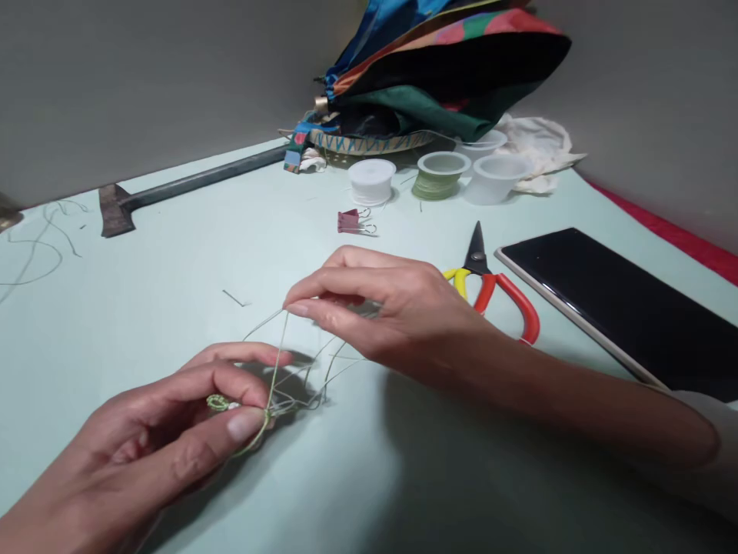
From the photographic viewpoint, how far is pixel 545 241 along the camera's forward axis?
9.88 inches

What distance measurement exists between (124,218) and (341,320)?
35.5 centimetres

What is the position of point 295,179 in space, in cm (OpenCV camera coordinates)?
(-10.0, -17.2, 31.0)

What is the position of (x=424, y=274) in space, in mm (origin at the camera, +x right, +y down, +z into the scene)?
(23, -1, 116)

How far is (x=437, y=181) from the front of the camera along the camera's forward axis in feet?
0.888

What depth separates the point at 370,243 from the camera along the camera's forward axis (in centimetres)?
25.4

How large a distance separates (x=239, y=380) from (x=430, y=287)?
4.27 inches

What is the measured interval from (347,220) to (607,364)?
237 mm

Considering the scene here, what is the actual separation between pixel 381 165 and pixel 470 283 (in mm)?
177

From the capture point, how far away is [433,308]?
11.3cm

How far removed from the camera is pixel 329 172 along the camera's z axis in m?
0.319

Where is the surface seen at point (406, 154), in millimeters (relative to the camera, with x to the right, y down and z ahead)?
(42, -199, 314)

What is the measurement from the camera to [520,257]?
24.0 cm

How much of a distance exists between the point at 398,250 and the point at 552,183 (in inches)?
7.32

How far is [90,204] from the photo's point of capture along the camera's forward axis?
11.21 inches

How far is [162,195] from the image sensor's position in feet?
0.913

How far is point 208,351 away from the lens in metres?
0.131
